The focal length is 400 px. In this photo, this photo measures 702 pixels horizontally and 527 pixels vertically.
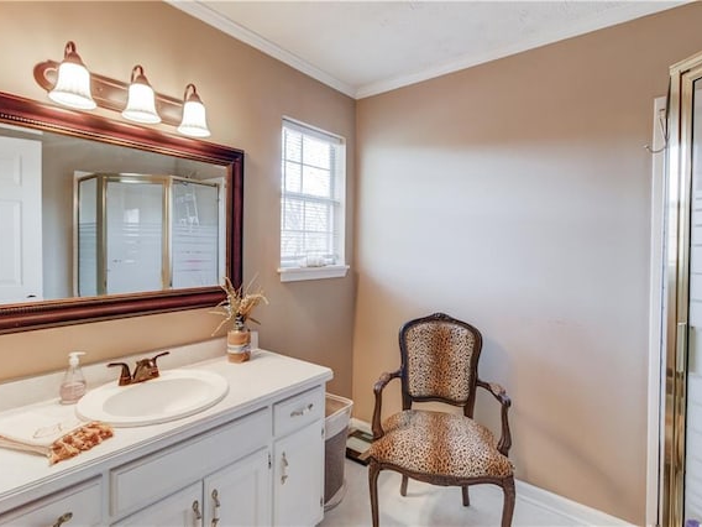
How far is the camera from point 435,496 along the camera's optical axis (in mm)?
2234

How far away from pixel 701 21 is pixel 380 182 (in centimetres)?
180

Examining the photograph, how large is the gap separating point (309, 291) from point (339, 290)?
293 millimetres

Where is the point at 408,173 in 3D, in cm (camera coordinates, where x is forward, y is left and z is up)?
(267, -39, 60)

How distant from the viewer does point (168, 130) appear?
6.11ft

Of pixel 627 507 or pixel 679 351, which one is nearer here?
pixel 679 351

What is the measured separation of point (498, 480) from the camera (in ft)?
5.52

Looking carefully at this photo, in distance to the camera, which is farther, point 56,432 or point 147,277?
point 147,277

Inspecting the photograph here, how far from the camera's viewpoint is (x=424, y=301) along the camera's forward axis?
8.59 ft

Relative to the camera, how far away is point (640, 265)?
187 centimetres

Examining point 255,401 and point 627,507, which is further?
point 627,507

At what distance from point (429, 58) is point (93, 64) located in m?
1.76

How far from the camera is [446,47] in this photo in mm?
2267

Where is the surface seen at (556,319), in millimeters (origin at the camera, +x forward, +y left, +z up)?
(2128, -1113, -304)

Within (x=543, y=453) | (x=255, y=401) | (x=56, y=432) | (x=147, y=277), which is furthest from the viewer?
(x=543, y=453)

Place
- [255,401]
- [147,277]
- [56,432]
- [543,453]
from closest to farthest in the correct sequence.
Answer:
[56,432], [255,401], [147,277], [543,453]

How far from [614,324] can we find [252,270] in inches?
75.4

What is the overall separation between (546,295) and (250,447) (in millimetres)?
1670

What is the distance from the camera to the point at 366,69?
2578 mm

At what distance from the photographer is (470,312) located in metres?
2.43

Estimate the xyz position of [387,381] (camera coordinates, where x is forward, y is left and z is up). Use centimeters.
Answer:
(218, -20, -65)

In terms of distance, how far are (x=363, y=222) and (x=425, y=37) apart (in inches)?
48.4

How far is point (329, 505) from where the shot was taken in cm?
208
